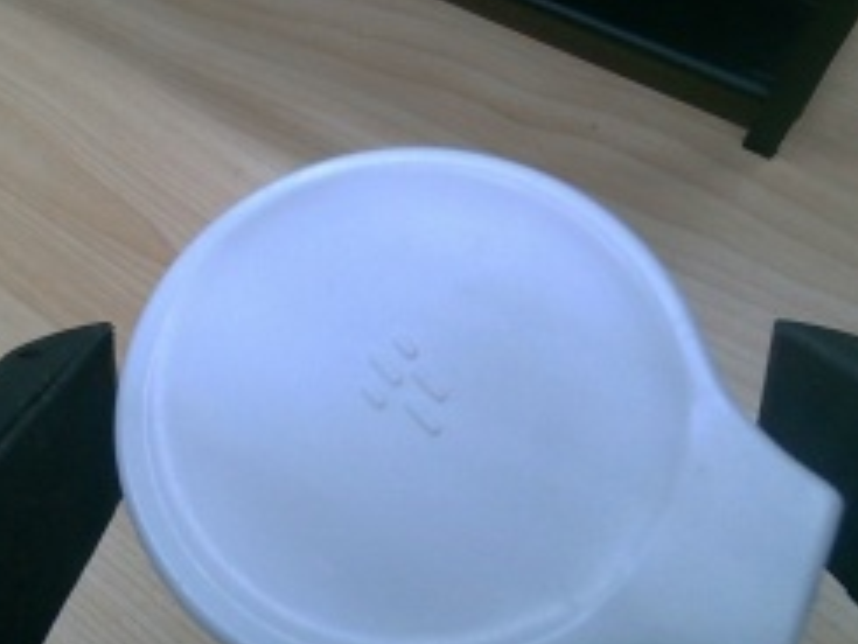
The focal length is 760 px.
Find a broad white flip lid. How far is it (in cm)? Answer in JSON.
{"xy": [464, 502], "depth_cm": 7.1}
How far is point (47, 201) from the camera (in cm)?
25.5
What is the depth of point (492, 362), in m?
0.076
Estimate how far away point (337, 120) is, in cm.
26.3
